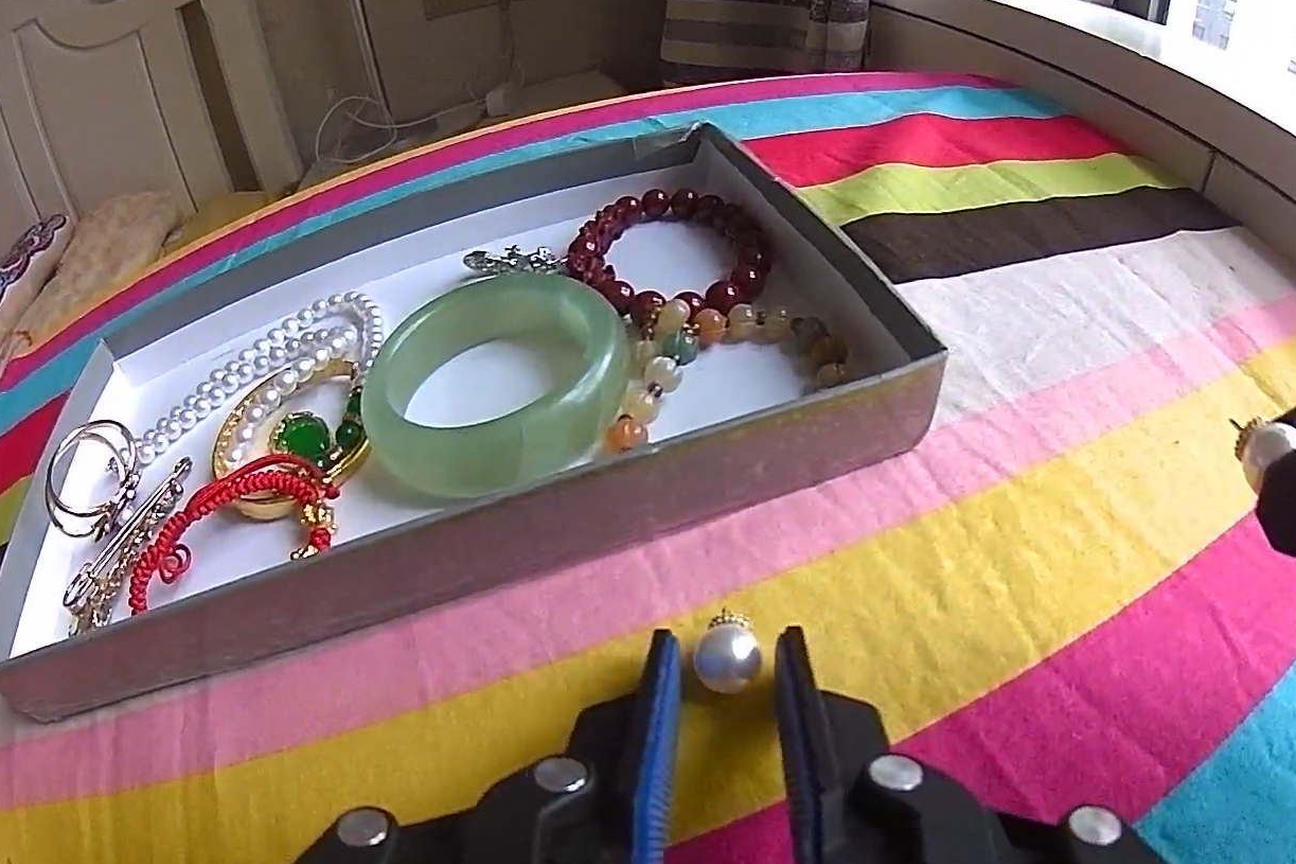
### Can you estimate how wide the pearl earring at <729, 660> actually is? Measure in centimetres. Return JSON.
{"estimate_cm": 1.4}

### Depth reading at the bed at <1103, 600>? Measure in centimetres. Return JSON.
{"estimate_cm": 13.6}

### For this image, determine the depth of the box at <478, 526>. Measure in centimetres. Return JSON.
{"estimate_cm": 12.4}

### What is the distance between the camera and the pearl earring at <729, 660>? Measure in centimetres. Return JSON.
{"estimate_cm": 12.1}

